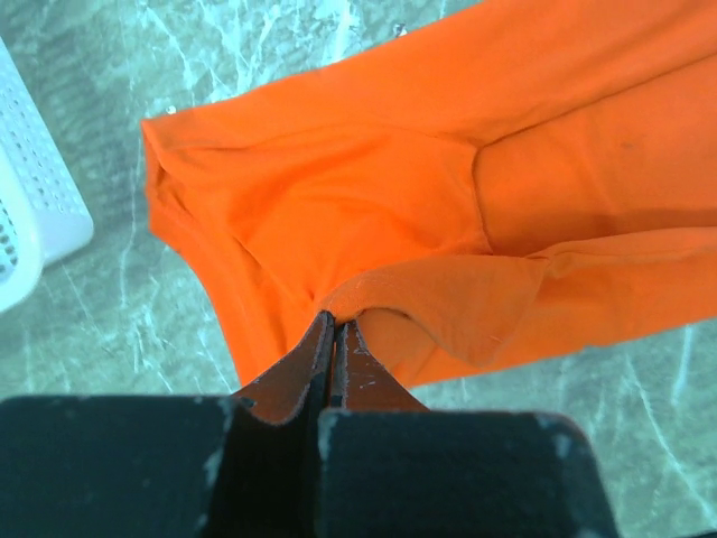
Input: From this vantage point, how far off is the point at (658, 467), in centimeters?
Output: 32.1 cm
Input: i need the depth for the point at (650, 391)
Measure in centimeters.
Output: 31.4 cm
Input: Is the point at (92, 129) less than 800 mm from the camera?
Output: yes
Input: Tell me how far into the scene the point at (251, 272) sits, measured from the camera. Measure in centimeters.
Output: 32.5 cm
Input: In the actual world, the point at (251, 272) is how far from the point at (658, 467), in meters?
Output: 0.334 m
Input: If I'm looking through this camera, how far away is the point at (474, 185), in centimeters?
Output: 30.0 cm
